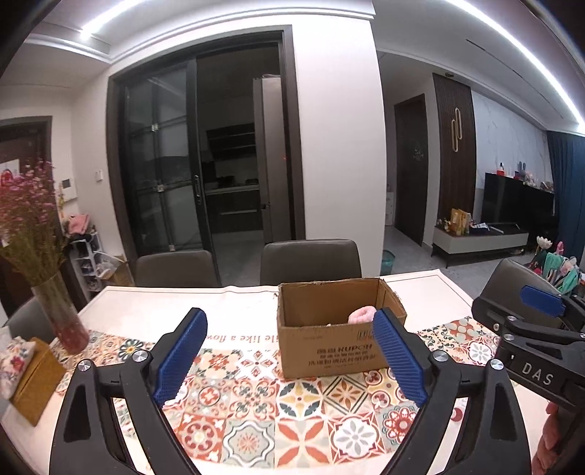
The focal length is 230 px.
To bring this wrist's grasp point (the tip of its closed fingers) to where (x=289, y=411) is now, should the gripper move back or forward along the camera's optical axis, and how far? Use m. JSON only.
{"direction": "forward", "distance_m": 0.204}

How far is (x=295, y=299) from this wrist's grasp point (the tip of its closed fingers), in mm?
373

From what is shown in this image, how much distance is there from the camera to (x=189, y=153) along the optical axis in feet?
4.611

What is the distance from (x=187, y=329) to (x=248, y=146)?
3.666 m

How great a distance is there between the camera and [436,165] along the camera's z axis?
215.9cm

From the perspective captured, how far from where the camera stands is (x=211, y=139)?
10.366 ft

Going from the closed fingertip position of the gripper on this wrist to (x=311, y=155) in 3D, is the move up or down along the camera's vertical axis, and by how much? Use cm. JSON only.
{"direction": "up", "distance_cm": 63.7}

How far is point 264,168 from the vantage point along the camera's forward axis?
1.624 metres

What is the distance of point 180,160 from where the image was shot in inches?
56.88

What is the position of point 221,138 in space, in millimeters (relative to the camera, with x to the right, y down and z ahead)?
(-1104, -1762, 3181)

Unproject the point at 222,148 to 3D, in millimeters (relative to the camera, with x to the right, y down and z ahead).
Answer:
(-1100, -1623, 3278)

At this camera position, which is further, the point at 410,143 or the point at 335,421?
the point at 410,143

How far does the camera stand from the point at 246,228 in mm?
3522

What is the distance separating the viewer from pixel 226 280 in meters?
2.243

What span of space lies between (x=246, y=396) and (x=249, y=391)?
0.040ft

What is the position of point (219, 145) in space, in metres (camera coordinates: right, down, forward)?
(-1.133, -1.674, 3.246)

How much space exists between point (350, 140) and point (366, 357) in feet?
4.390

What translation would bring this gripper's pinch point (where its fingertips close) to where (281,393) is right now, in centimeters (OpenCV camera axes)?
(-1.7, 24.9, 24.4)

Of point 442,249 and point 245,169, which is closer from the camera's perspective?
point 442,249

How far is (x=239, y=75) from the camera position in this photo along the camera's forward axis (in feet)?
7.208

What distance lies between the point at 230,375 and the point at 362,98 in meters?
1.623

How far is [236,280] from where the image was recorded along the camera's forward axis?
2240 mm

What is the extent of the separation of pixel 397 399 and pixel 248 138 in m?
3.647

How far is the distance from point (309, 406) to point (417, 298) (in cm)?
48.0

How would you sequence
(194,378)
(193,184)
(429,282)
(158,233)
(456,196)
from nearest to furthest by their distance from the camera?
1. (194,378)
2. (429,282)
3. (193,184)
4. (158,233)
5. (456,196)

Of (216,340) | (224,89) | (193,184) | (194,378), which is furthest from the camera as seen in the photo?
(224,89)

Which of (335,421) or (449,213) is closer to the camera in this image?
(335,421)
